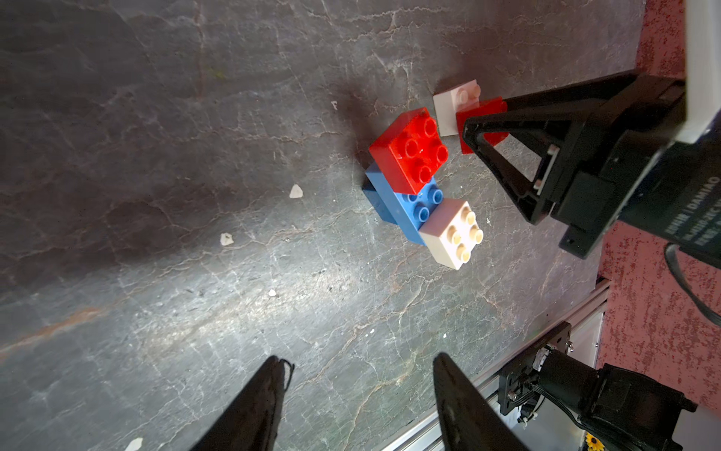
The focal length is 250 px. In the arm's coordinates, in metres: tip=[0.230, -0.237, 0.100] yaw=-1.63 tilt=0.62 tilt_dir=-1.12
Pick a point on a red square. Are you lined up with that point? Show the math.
Red square: at (409, 150)
Where the gripper would land if lowered vertically: (287, 284)
Gap right in the image ≈ 0.049 m
Gap up in the image ≈ 0.078 m
Image right, in the arm's axes = (cos(yaw), sin(yaw)) = (cos(-1.63), sin(-1.63)) = (-0.059, -0.998)
Image up, in the arm's axes = (-sin(yaw), cos(yaw)) = (0.998, -0.059)
Move = gap right × image right + gap up × image up = 0.049 × (-0.059, -0.998) + 0.078 × (0.998, -0.059) = (0.075, -0.054) m
New position = tip + move = (0.230, -0.237) + (0.075, -0.054) = (0.305, -0.291) m
Distance to move = √(0.075² + (-0.054)²) = 0.092 m
Lined up (within 0.02 m)? 0.092 ≥ 0.02, so no
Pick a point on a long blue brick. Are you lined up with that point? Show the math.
Long blue brick: at (419, 203)
Where the gripper would land if lowered vertically: (287, 284)
Gap right in the image ≈ 0.078 m
Gap up in the image ≈ 0.050 m
Image right, in the arm's axes = (cos(yaw), sin(yaw)) = (cos(-1.63), sin(-1.63)) = (-0.059, -0.998)
Image up, in the arm's axes = (-sin(yaw), cos(yaw)) = (0.998, -0.059)
Move = gap right × image right + gap up × image up = 0.078 × (-0.059, -0.998) + 0.050 × (0.998, -0.059) = (0.045, -0.081) m
New position = tip + move = (0.230, -0.237) + (0.045, -0.081) = (0.275, -0.318) m
Distance to move = √(0.045² + (-0.081)²) = 0.093 m
Lined up (within 0.02 m)? 0.093 ≥ 0.02, so no
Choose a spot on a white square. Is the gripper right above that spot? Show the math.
White square: at (454, 232)
Where the gripper would land if lowered vertically: (287, 284)
Gap right in the image ≈ 0.086 m
Gap up in the image ≈ 0.034 m
Image right, in the arm's axes = (cos(yaw), sin(yaw)) = (cos(-1.63), sin(-1.63)) = (-0.059, -0.998)
Image up, in the arm's axes = (-sin(yaw), cos(yaw)) = (0.998, -0.059)
Move = gap right × image right + gap up × image up = 0.086 × (-0.059, -0.998) + 0.034 × (0.998, -0.059) = (0.029, -0.088) m
New position = tip + move = (0.230, -0.237) + (0.029, -0.088) = (0.259, -0.325) m
Distance to move = √(0.029² + (-0.088)²) = 0.093 m
Lined up (within 0.02 m)? 0.093 ≥ 0.02, so no
